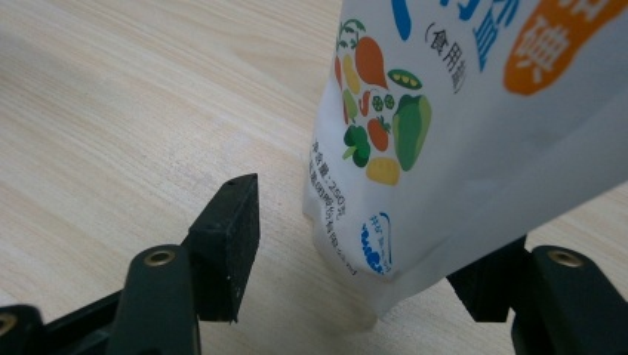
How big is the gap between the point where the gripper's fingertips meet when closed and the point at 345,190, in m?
0.004

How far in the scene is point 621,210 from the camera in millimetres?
171

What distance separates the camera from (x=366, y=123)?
8.2 centimetres

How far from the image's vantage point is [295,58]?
0.21 m

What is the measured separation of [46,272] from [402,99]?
139mm

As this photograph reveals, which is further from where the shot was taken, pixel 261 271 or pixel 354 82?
pixel 261 271

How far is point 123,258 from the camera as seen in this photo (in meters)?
0.13

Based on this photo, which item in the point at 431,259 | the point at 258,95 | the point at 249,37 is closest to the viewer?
the point at 431,259

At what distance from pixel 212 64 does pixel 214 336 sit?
0.15 m

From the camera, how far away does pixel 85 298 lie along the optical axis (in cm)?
11.6

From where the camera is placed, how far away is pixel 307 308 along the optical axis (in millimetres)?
125

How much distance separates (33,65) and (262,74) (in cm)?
12.3

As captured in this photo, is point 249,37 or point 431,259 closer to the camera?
point 431,259

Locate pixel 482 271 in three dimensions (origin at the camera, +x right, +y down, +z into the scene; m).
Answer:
(0.038, 0.021, 0.071)

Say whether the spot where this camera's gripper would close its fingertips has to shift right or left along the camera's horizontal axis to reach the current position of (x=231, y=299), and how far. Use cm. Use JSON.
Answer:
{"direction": "left", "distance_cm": 2.7}

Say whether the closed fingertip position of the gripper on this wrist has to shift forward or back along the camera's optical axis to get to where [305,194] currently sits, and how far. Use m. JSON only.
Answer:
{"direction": "forward", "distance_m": 0.032}

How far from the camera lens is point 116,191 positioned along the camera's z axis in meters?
0.14

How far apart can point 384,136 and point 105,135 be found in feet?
0.47

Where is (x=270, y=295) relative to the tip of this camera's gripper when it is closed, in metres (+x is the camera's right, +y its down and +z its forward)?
(-0.026, 0.040, 0.013)

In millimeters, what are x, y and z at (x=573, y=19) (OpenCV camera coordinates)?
(31, -19, 39)

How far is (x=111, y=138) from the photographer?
0.507 feet

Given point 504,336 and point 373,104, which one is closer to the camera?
point 373,104

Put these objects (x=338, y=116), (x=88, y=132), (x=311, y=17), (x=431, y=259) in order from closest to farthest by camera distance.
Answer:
(x=431, y=259)
(x=338, y=116)
(x=88, y=132)
(x=311, y=17)

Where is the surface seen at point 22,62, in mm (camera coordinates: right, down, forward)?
(-158, -62, 174)

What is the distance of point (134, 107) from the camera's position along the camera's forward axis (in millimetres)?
167

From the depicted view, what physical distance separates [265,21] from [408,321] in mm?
209

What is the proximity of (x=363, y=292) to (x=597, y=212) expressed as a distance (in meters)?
0.14
